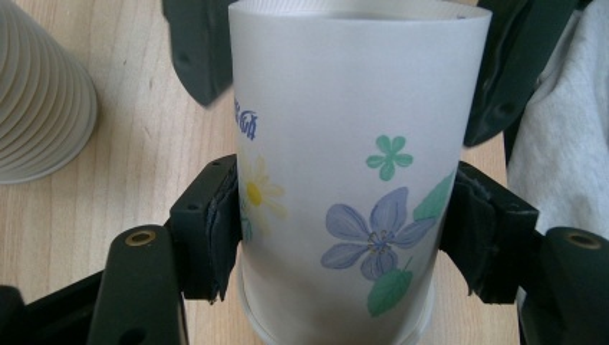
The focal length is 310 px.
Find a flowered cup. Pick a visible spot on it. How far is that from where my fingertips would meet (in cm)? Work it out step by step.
Where the fingertips would meet: pixel (332, 190), depth: about 11.2 cm
Flowered cup: pixel (356, 68), depth: about 4.5 cm
Forward = object depth - fingertip depth = 4.5 - 11.2 = -6.7 cm
Right of the fingertips: about -0.3 cm
Down from the fingertips: about -2.2 cm
Distance = sqrt(forward^2 + right^2 + down^2) = sqrt((-6.7)^2 + (-0.3)^2 + (-2.2)^2) = 7.1 cm
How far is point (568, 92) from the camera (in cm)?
17.8
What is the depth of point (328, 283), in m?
0.062
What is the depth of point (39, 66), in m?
0.113
